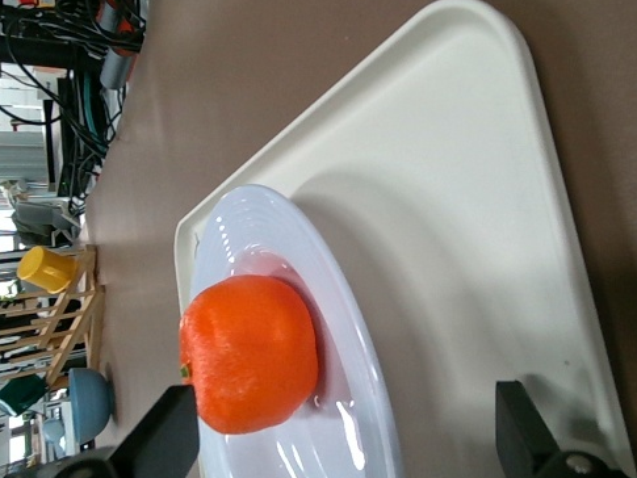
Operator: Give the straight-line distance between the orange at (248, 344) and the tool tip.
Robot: approx 67 mm
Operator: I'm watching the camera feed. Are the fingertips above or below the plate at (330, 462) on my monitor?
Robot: The fingertips appear above the plate at (330, 462) in the camera image.
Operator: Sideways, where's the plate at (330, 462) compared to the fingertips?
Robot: That's 14 mm to the left.
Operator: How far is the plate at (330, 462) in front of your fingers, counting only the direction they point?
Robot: Estimated 78 mm.
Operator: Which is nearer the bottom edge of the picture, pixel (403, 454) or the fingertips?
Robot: Pixel (403, 454) is closer to the bottom edge than the fingertips.
